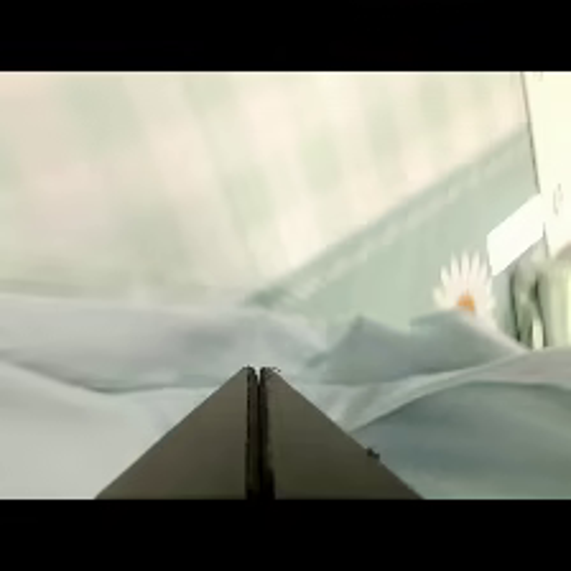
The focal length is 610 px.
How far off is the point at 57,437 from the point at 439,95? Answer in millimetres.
Around 412 mm, point to point.
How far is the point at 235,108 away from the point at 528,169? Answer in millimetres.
About 393 mm, straight-line.
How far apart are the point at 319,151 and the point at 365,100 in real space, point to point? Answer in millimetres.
Estimated: 61 mm.
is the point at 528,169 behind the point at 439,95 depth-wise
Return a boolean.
true
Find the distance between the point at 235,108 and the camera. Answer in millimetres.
About 386 mm from the camera.
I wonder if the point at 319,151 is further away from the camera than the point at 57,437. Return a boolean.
true
